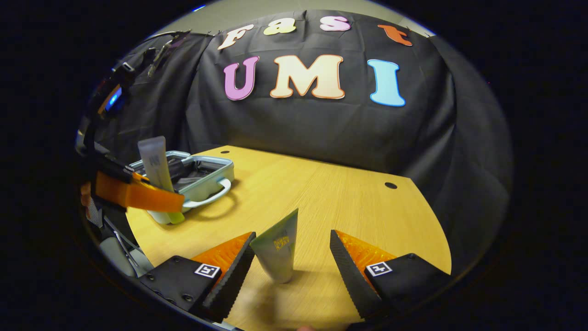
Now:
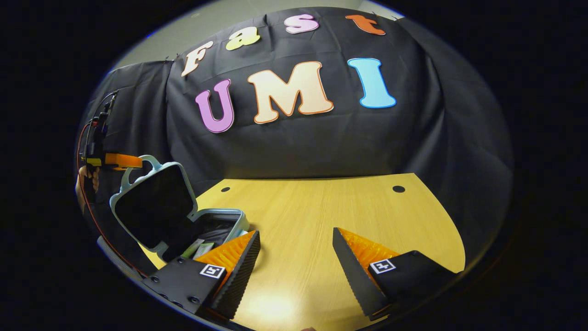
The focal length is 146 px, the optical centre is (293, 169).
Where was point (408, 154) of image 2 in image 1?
[408, 158]
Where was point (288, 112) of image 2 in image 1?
[302, 92]
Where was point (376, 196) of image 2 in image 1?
[366, 185]
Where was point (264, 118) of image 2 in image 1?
[279, 93]
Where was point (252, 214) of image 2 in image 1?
[240, 172]
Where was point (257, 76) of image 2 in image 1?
[284, 58]
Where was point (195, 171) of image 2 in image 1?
[202, 133]
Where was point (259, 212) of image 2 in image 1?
[247, 172]
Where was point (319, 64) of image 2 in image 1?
[340, 58]
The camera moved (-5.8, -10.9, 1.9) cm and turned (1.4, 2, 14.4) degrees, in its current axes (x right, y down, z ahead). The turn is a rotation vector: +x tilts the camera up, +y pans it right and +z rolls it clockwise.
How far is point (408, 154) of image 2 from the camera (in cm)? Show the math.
Same point in image 1: (408, 158)
Lens distortion: too large to triangulate
Depth ≈ 57.3 cm
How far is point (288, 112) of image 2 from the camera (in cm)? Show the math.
Same point in image 1: (302, 92)
Lens distortion: too large to triangulate
Depth ≈ 60.3 cm
